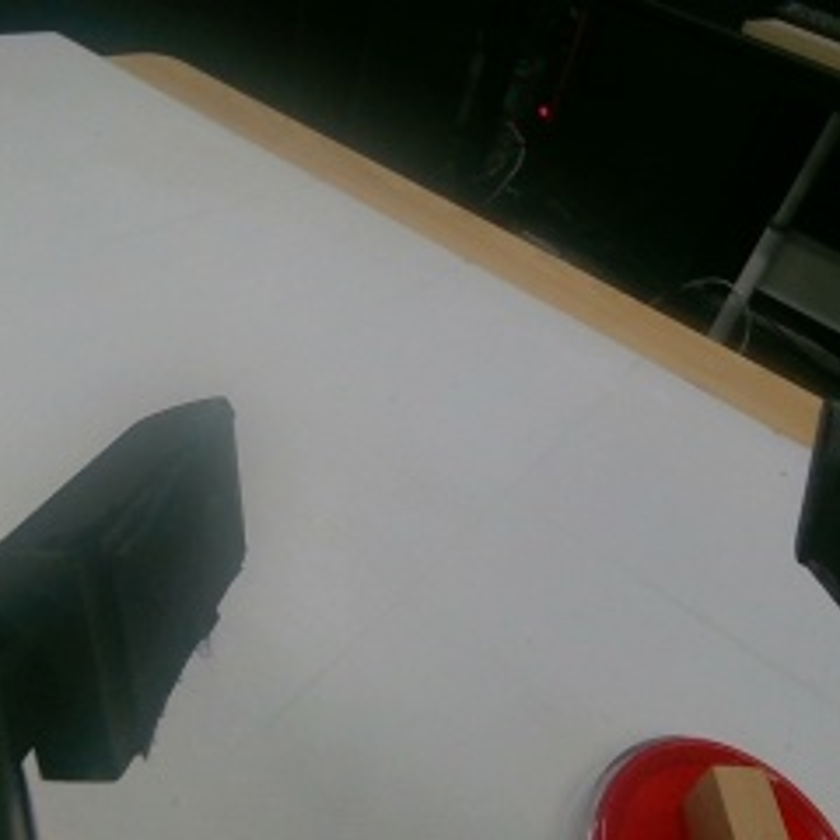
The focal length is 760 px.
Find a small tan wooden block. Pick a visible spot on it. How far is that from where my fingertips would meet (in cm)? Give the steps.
Where the fingertips would meet: at (520, 464), depth ≈ 11.2 cm
Small tan wooden block: at (715, 806), depth ≈ 18.9 cm
Ahead = object depth − fingertip depth = 18.9 − 11.2 = 7.7 cm
Right of the fingertips ≈ 5.5 cm
Down from the fingertips ≈ 9.0 cm
Distance = √(ahead² + right² + down²) = √(7.7² + 5.5² + 9.0²) = 13.1 cm
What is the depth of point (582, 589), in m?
0.279
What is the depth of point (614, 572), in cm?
28.9
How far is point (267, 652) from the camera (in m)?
0.230
